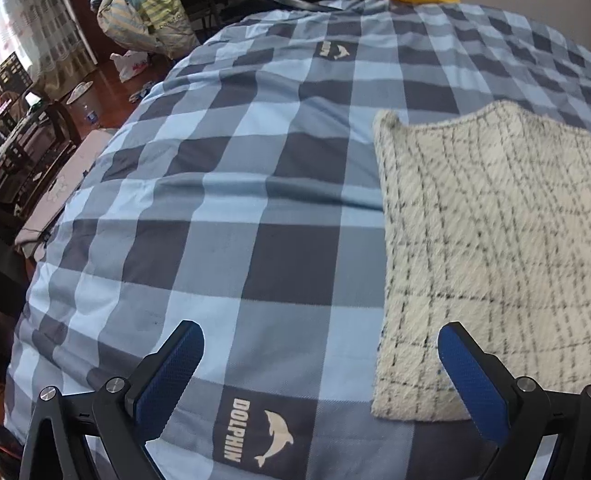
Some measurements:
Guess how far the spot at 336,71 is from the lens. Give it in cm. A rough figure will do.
Around 41 cm.

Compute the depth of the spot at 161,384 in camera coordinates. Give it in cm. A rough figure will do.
About 7 cm from the camera.

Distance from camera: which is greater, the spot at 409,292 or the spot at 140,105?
The spot at 140,105.

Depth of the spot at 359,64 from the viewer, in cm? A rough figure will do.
That's 41 cm.

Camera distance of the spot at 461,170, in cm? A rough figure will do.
26 cm or so.

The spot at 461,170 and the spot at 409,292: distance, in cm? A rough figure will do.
My estimate is 16 cm.

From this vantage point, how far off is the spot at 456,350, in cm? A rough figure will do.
About 9 cm.

